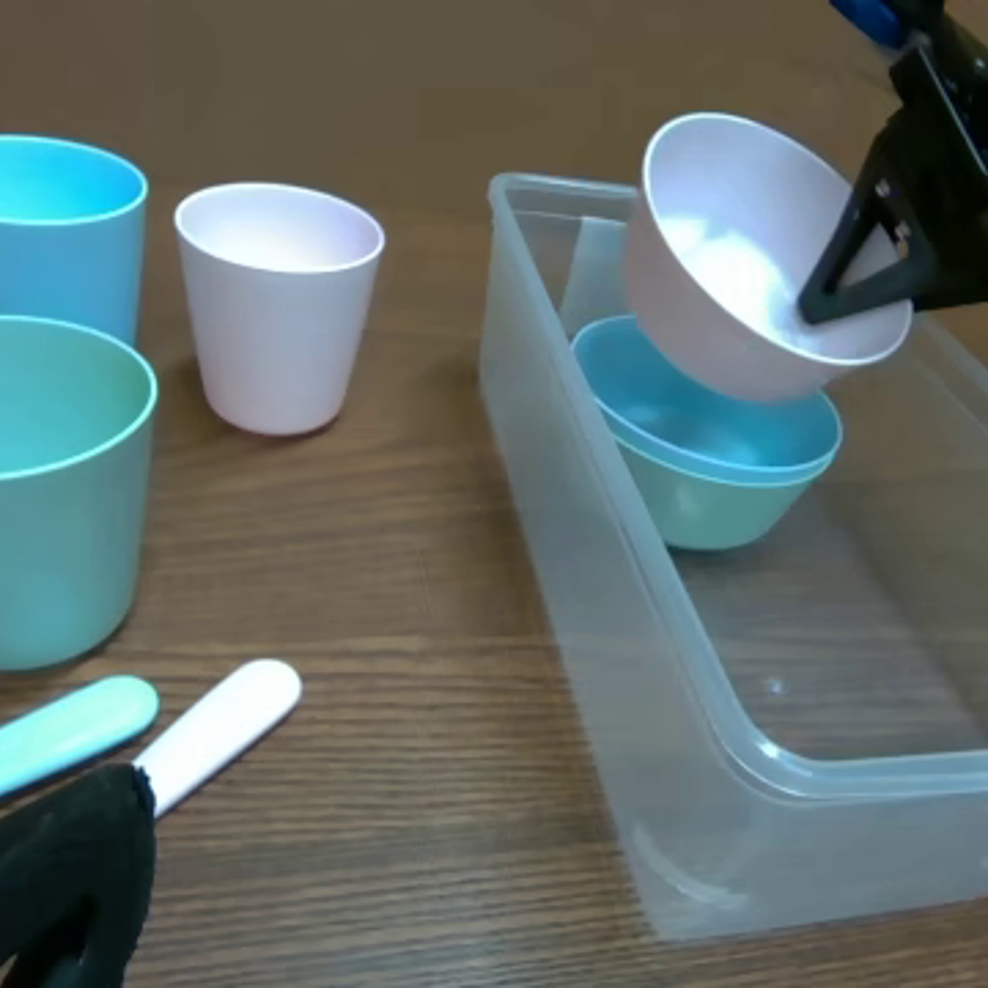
the white cup at pixel <278, 245> real width: 6.4 centimeters
the white cup at pixel <278, 245> real-world length: 10.2 centimeters
